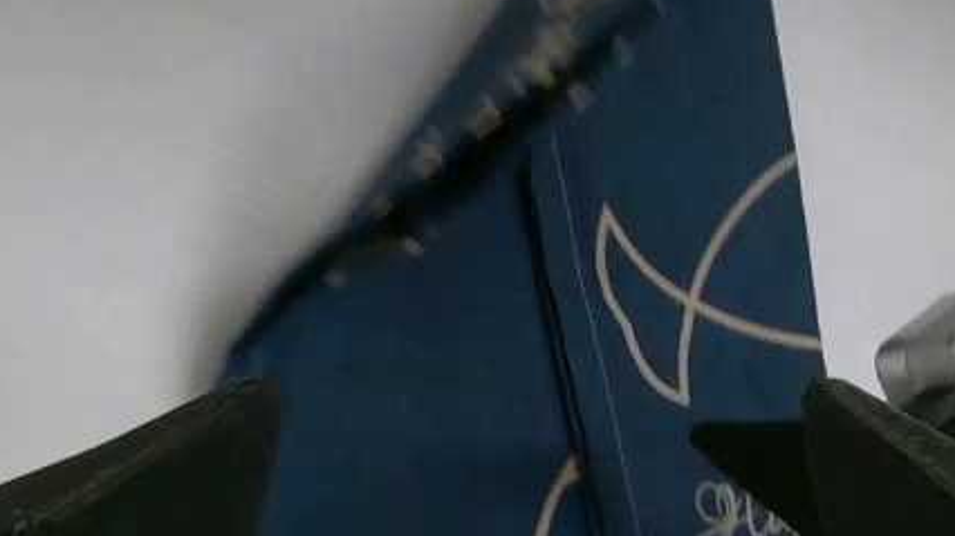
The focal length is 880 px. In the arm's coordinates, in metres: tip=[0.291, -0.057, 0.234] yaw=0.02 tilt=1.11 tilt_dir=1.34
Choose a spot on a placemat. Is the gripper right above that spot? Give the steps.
Placemat: at (411, 512)
Where the gripper would land: (312, 421)
Offset right in the image ≈ 0.041 m
Offset up in the image ≈ -0.037 m
Image right, in the arm's axes = (cos(yaw), sin(yaw)) = (cos(0.02), sin(0.02)) = (1.000, 0.020)
Image up, in the arm's axes = (-sin(yaw), cos(yaw)) = (-0.020, 1.000)
Move = offset right · image right + offset up · image up = 0.041 · (1.000, 0.020) + (-0.037) · (-0.020, 1.000) = (0.042, -0.036) m
New position = tip + move = (0.291, -0.057) + (0.042, -0.036) = (0.333, -0.093) m
Distance to move = √(0.042² + (-0.036)²) = 0.055 m
Lined up (within 0.02 m)? 0.055 ≥ 0.02, so no
